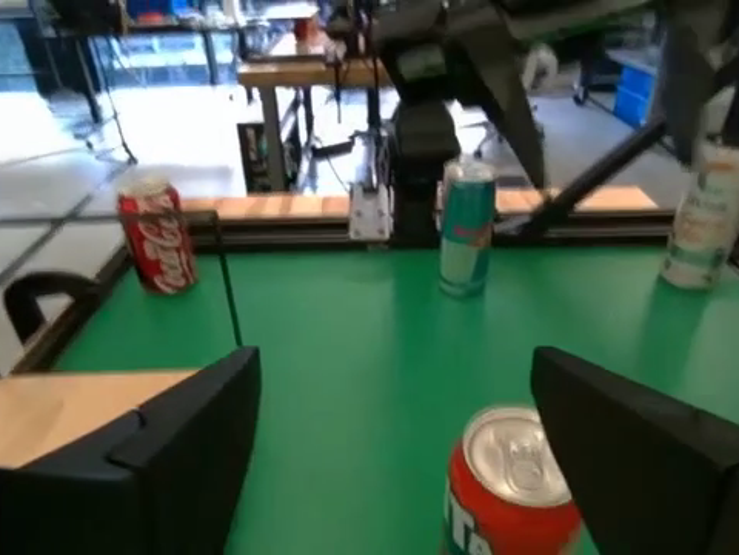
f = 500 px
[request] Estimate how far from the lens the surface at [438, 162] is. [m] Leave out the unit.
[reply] 0.576
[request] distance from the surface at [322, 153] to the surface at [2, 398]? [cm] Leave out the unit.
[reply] 277.6
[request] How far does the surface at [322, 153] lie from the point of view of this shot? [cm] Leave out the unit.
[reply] 300.7
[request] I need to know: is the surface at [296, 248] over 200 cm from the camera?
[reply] No.
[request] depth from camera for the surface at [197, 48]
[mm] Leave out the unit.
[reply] 4178
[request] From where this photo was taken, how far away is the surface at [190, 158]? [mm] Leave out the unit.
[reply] 3535
